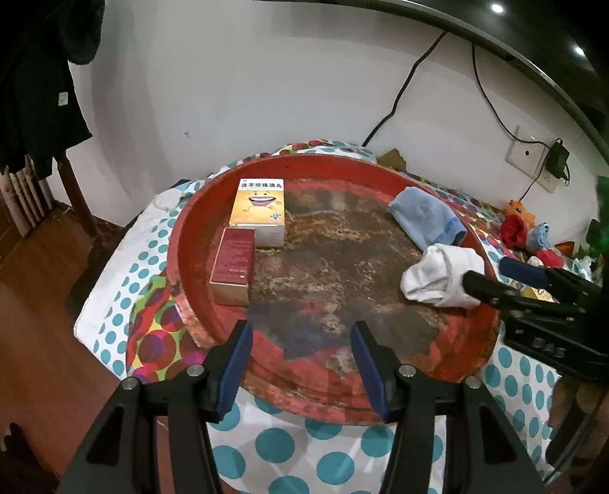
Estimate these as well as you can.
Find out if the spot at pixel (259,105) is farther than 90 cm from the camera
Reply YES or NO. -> NO
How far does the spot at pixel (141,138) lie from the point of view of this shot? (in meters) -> about 0.533 m
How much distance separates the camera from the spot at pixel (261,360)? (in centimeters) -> about 15.0 cm
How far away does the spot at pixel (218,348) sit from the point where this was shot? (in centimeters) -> about 9.0 cm
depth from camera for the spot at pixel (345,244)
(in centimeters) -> about 24.0 cm
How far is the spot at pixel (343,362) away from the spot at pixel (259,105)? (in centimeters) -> about 48.6 cm
